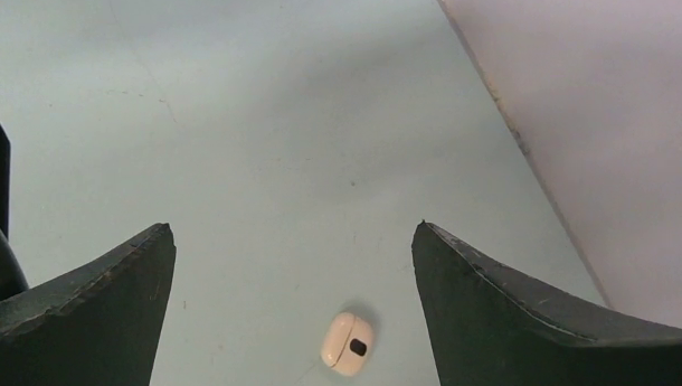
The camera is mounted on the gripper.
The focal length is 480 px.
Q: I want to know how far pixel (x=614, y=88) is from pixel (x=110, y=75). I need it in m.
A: 0.525 metres
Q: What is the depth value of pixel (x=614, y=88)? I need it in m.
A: 0.545 metres
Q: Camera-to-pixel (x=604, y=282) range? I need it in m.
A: 0.651 metres
